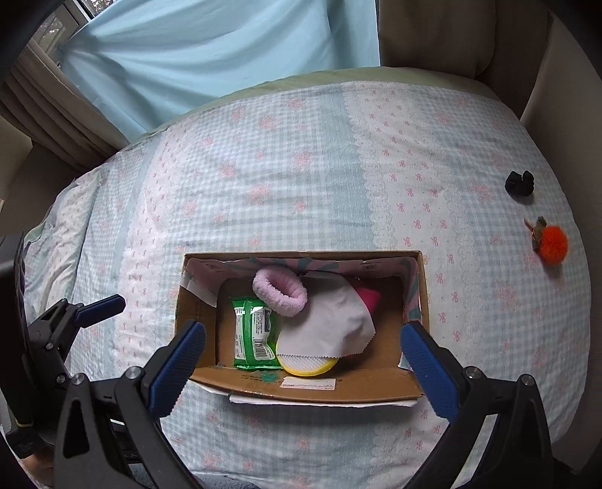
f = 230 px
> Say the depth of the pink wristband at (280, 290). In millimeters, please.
299 millimeters
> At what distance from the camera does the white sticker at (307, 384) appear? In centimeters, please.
24.8 centimeters
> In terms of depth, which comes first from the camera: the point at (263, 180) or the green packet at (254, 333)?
the green packet at (254, 333)
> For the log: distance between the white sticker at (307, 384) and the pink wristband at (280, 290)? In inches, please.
4.9 inches
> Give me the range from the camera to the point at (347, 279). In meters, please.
0.302 meters
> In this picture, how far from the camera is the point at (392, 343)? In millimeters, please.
292 millimeters
